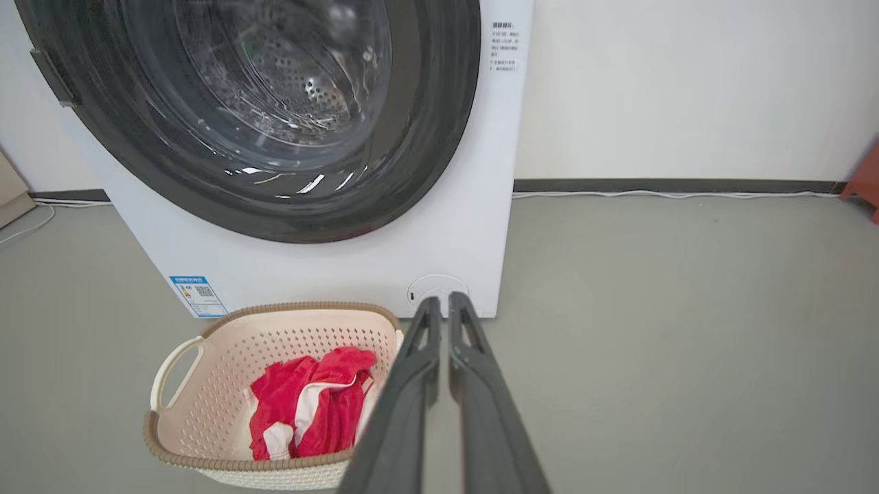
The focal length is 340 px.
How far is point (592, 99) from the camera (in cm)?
80.7
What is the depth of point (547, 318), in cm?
64.3
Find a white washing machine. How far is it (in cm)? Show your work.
Pixel: (291, 127)
Edge pixels: (87, 158), (514, 158)
Size in the image = 514 - 87 = 427 px
Physical size: about 58.7 cm
Distance from the camera = focal length * physical size / size in the image = 340 * 58.7 / 427 = 46.7 cm
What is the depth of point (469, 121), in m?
0.412
